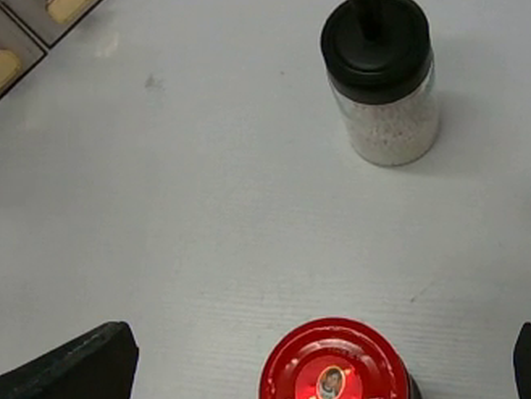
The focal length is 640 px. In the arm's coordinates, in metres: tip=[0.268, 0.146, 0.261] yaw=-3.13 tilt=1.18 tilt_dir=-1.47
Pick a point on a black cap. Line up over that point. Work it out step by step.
Black cap: at (378, 55)
Spot straight below the gripper: (387, 389)
Error right in the picture ~ -0.002 m
Error up in the picture ~ 0.180 m
Picture right, in the arm's axes = (cos(yaw), sin(yaw)) = (cos(-3.13), sin(-3.13)) = (-1.000, -0.012)
Picture up, in the arm's axes = (-sin(yaw), cos(yaw)) = (0.012, -1.000)
Move = error right * picture right + error up * picture up = -0.002 * (-1.000, -0.012) + 0.180 * (0.012, -1.000) = (0.004, -0.180) m
Goal = tip + move = (0.268, 0.146) + (0.004, -0.180) = (0.272, -0.034) m
Length of the move = sqrt(0.004**2 + (-0.180)**2) = 0.180 m
Already lined up (within 0.02 m)? 0.180 >= 0.02, so no
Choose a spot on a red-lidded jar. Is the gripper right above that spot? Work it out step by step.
Red-lidded jar: at (338, 394)
Spot straight below the gripper: (387, 389)
Error right in the picture ~ -0.021 m
Error up in the picture ~ -0.002 m
Picture right, in the arm's axes = (cos(yaw), sin(yaw)) = (cos(-3.13), sin(-3.13)) = (-1.000, -0.012)
Picture up, in the arm's axes = (-sin(yaw), cos(yaw)) = (0.012, -1.000)
Move = error right * picture right + error up * picture up = -0.021 * (-1.000, -0.012) + (-0.002) * (0.012, -1.000) = (0.021, 0.002) m
Goal = tip + move = (0.268, 0.146) + (0.021, 0.002) = (0.289, 0.148) m
Length of the move = sqrt(0.021**2 + 0.002**2) = 0.021 m
Lined up (within 0.02 m)? 0.021 >= 0.02, so no
